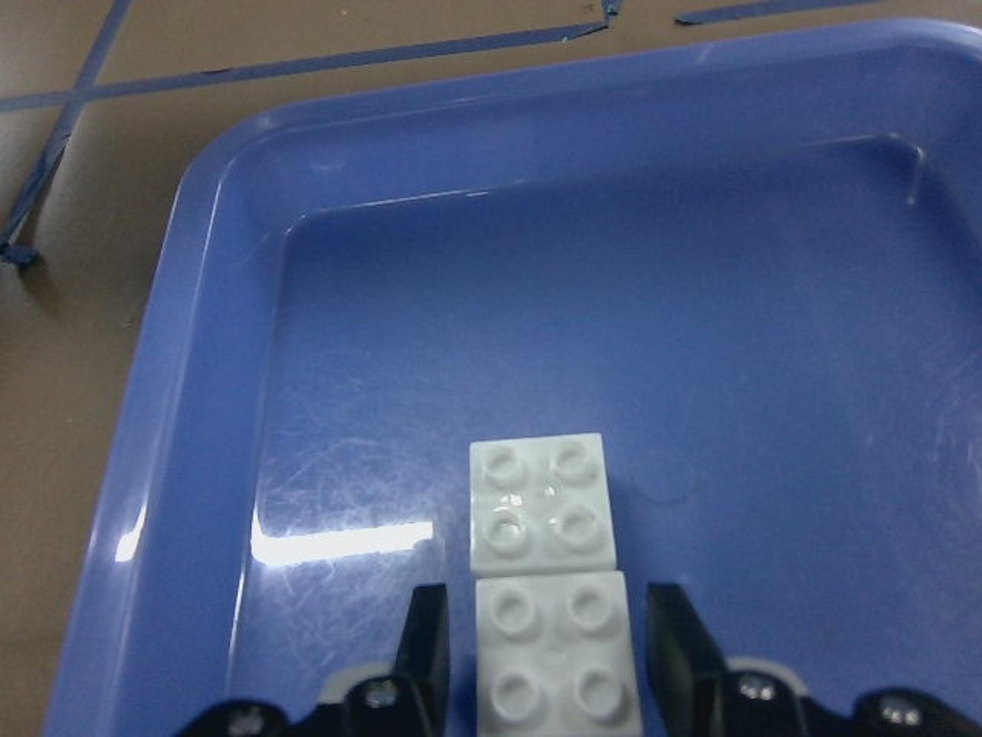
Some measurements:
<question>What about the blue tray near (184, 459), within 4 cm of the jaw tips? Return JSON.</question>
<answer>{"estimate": false}</answer>
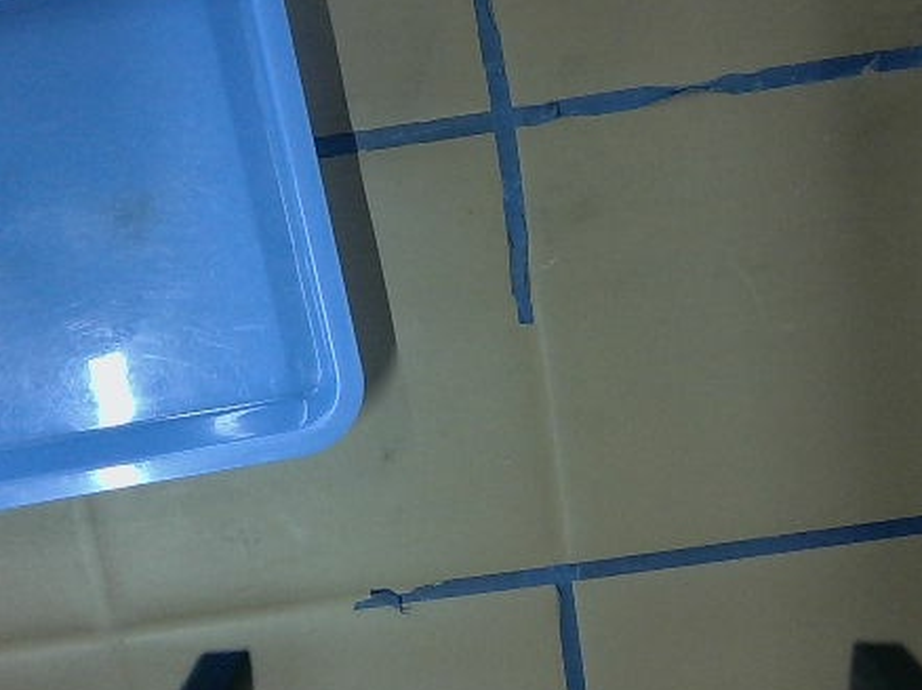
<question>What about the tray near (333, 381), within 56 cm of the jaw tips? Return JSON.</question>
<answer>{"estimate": true}</answer>
